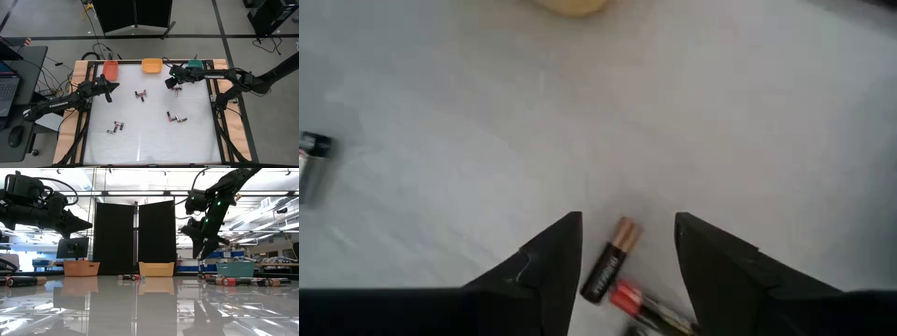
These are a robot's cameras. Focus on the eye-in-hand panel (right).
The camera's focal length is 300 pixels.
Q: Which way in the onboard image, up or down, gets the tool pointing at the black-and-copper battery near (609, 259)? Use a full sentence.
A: In the wrist camera image, pointing straight at the black-and-copper battery near (609, 259) requires the gripper to move down.
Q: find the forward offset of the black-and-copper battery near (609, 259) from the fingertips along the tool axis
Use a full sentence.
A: The remaining forward travel before the fingers are even with the black-and-copper battery near (609, 259) is 0.041 m.
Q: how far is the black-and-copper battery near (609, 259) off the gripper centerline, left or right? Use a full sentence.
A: In the left-right direction, the black-and-copper battery near (609, 259) is displaced from the claw by 0.006 m left.
